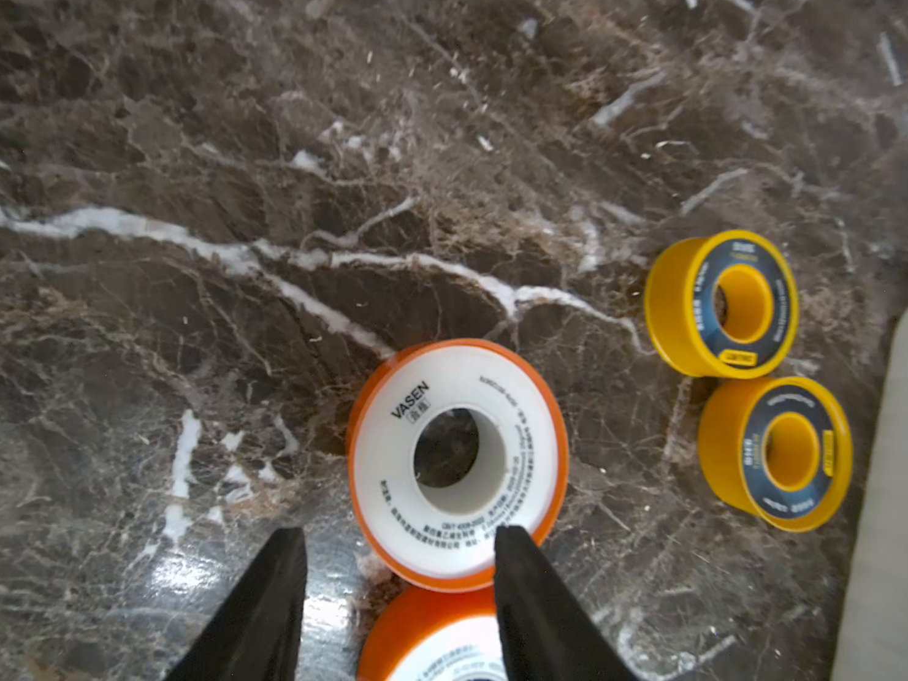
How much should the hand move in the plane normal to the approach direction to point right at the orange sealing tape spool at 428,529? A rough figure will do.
1 centimetre right / 3 centimetres down
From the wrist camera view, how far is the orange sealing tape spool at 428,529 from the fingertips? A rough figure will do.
Approximately 4 centimetres
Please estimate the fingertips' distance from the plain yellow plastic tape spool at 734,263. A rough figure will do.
Approximately 16 centimetres
